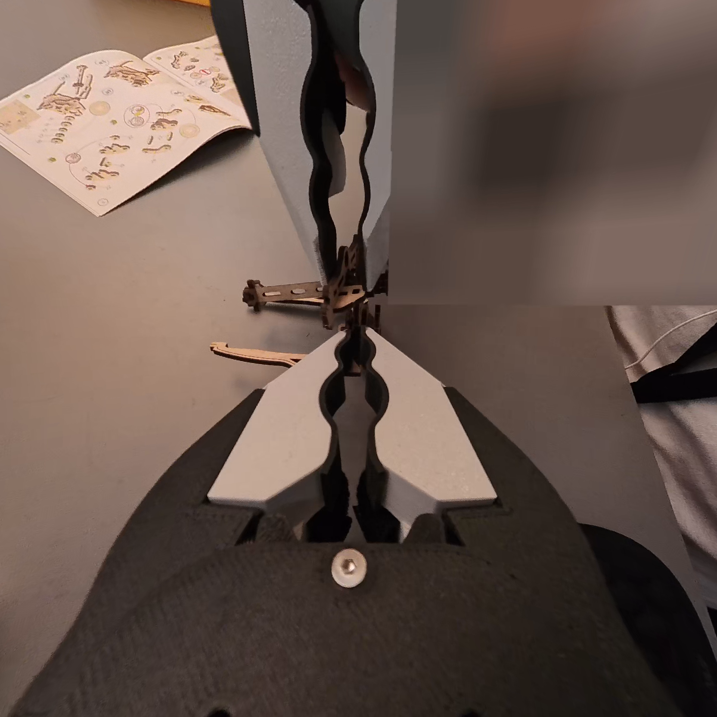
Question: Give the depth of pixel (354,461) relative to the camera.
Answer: About 16.4 centimeters

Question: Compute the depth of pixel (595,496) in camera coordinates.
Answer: About 17.6 centimeters

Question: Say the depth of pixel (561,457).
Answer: About 18.4 centimeters

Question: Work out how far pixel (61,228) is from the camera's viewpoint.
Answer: About 19.7 centimeters

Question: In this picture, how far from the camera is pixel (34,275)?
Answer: About 18.0 centimeters

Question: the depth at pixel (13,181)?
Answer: About 20.6 centimeters

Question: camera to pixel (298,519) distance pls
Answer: About 7.1 centimeters

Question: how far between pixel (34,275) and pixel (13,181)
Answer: About 8.8 centimeters

